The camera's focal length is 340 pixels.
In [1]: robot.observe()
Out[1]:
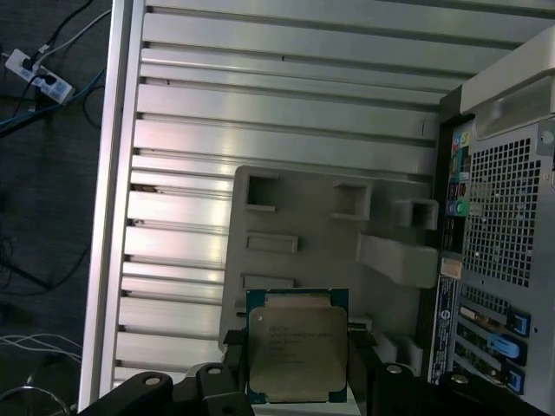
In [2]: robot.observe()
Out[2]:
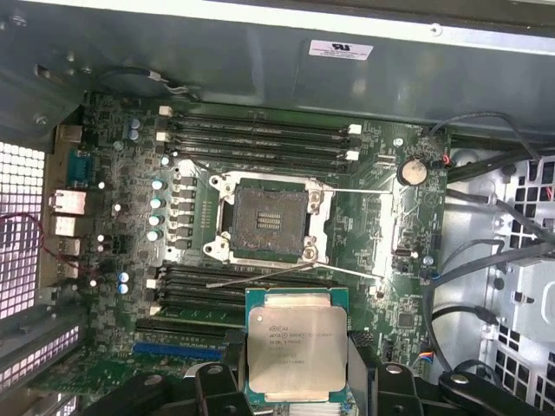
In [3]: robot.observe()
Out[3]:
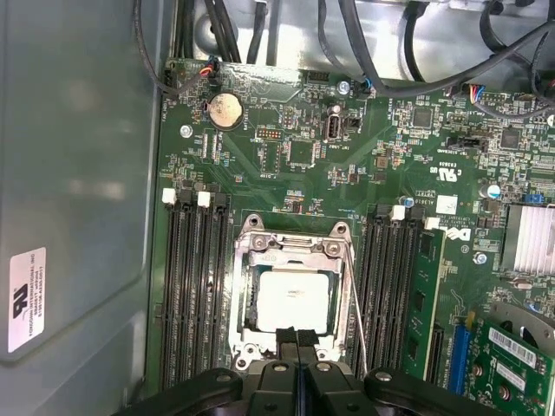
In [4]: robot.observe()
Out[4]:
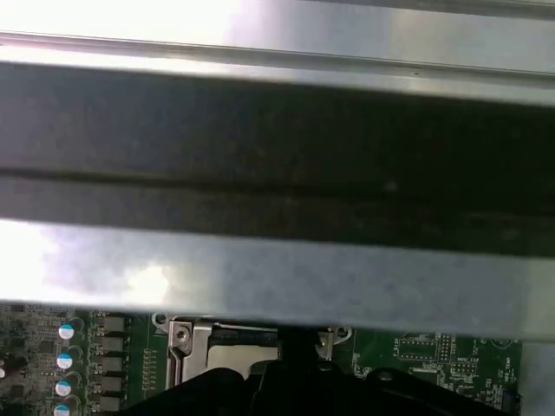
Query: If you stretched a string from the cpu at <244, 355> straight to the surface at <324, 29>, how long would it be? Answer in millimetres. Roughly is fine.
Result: 183 millimeters
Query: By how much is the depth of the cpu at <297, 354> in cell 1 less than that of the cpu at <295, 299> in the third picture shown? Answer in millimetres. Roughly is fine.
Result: 73 millimeters
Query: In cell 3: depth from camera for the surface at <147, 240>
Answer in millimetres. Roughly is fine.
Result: 214 millimeters
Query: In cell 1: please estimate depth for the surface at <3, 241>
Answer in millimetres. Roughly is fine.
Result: 1163 millimeters
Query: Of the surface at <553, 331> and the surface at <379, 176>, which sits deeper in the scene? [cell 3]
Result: the surface at <379, 176>
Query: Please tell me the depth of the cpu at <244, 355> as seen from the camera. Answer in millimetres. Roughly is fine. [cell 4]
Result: 172 millimeters
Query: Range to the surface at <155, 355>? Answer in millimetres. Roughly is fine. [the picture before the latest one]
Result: 226 millimeters
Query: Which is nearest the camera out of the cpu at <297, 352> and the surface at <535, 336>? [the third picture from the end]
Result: the cpu at <297, 352>
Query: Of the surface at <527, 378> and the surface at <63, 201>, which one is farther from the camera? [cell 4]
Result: the surface at <527, 378>
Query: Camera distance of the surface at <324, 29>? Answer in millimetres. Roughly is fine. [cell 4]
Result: 194 millimeters
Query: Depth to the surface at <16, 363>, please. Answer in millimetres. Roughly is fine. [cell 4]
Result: 175 millimeters
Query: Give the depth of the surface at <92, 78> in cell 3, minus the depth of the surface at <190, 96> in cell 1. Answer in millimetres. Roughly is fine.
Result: -238 millimeters
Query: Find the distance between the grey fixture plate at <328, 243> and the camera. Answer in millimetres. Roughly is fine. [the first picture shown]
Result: 374 millimeters
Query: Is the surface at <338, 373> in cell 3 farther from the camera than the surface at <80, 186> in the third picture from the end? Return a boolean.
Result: false
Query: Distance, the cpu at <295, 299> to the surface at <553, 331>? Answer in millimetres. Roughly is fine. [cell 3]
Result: 132 millimeters
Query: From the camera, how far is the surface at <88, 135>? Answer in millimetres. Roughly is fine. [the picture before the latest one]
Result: 139 millimeters
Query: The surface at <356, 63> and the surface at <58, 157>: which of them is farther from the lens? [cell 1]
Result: the surface at <58, 157>
